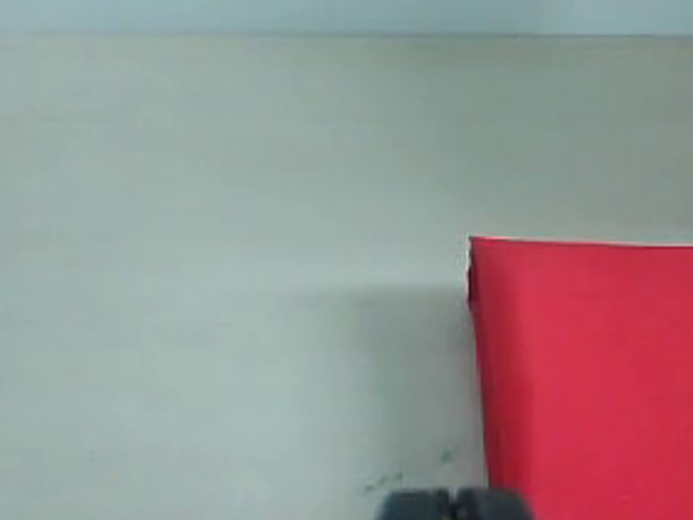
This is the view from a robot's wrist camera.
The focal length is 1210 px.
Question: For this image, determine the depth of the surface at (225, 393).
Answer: 16.3 inches

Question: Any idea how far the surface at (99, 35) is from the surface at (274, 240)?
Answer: 8.9 inches

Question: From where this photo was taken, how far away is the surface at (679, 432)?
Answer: 14.7 inches

